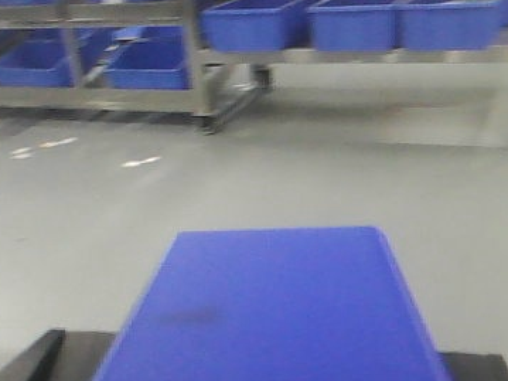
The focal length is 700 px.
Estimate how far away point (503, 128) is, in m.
2.84
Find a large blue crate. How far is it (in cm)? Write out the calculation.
Pixel: (355, 23)
Opposite edges: (312, 21), (396, 21)
Span in the image = 396 − 312 = 84 px
Real span ≈ 32.5 cm
Depth = focal length × real span / span in the image = 700 × 32.5 / 84 = 270.8 cm
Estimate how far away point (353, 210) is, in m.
2.38
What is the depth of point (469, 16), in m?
2.47
